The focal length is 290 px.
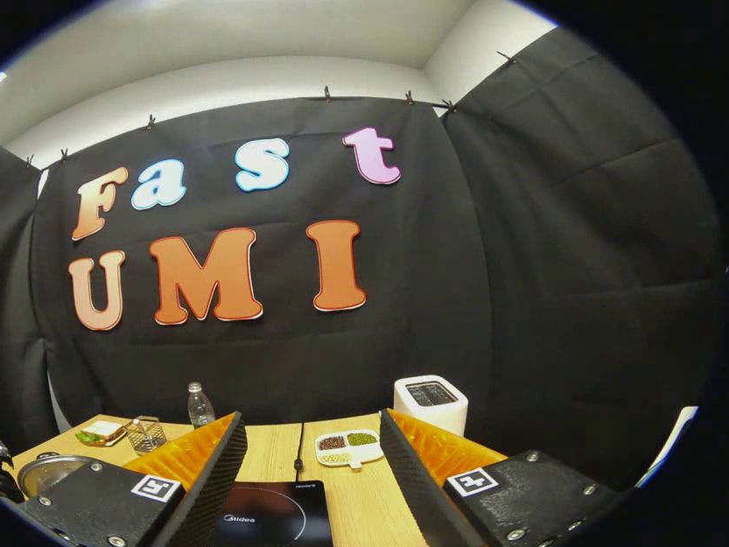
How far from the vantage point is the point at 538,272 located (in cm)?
76.6

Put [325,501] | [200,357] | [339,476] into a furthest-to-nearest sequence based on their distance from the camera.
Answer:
1. [200,357]
2. [339,476]
3. [325,501]

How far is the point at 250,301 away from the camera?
753mm

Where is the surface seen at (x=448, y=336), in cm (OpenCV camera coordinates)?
(28.3, 22.6, 87.5)

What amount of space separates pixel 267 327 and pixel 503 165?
1.012 meters

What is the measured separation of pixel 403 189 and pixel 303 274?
47.0cm

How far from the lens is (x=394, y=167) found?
3.022ft

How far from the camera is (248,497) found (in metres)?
0.278

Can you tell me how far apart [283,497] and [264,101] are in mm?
1341

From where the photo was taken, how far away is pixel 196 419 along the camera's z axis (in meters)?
0.459

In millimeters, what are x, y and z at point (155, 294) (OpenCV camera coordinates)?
(-634, 64, 683)

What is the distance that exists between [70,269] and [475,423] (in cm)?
161.9

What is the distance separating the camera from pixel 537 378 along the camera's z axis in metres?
0.715

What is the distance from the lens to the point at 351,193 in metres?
0.870

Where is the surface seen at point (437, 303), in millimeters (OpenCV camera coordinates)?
(236, 104, 878)

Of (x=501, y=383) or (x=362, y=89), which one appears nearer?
(x=501, y=383)

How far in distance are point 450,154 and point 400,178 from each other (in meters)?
0.285

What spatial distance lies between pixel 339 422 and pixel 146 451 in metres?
0.523

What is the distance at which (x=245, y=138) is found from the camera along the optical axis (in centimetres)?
82.2

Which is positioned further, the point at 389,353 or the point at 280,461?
the point at 389,353

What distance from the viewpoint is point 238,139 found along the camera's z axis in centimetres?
81.6

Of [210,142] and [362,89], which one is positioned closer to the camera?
[210,142]

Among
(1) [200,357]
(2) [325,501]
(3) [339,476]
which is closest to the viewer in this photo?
(2) [325,501]
